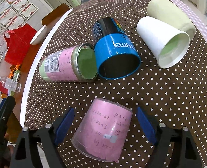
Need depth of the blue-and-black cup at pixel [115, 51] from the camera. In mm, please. around 104 millimetres
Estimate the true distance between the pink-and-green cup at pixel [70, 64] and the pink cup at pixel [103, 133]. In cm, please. around 10.5 centimetres
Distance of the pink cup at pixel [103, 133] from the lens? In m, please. around 0.084 metres
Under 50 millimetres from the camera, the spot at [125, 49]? no
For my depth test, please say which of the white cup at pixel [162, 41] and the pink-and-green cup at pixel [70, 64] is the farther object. the pink-and-green cup
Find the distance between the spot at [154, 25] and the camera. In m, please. around 0.103 metres
